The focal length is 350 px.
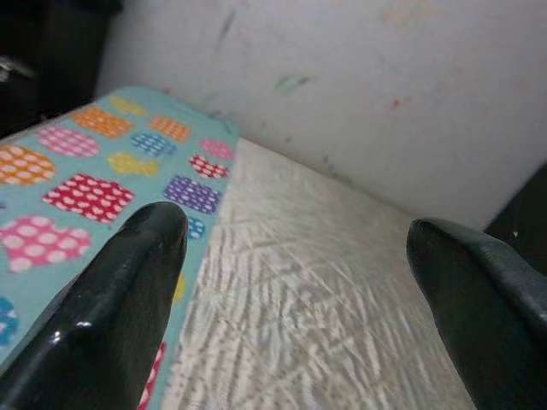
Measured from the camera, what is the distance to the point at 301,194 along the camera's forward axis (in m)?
1.14

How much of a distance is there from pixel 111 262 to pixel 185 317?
0.50m

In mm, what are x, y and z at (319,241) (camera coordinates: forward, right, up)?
(928, 111, -96)

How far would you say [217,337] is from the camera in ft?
1.72

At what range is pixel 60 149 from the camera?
2.383ft

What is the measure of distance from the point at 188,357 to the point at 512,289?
1.596ft

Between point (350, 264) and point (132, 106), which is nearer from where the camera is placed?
point (350, 264)

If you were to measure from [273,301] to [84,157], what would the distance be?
50.8 cm

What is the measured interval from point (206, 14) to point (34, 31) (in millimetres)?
521

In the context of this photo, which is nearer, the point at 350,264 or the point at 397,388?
the point at 397,388

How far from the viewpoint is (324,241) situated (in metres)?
0.94

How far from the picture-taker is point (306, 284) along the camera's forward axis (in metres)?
0.74

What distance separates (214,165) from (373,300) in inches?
22.32

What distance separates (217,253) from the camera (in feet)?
2.27

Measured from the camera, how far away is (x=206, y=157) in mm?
1023

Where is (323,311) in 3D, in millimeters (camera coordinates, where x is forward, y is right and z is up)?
(692, 91, -212)

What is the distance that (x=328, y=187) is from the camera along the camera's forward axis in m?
1.32

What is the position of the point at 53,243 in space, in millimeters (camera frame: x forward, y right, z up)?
(528, -344, -59)

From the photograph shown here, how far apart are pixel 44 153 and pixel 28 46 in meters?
0.43

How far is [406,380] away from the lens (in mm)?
633

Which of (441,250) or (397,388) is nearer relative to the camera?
(441,250)

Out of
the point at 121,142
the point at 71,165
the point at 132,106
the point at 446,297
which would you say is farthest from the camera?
the point at 132,106

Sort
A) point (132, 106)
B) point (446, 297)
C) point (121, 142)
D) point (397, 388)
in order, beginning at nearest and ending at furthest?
1. point (446, 297)
2. point (397, 388)
3. point (121, 142)
4. point (132, 106)
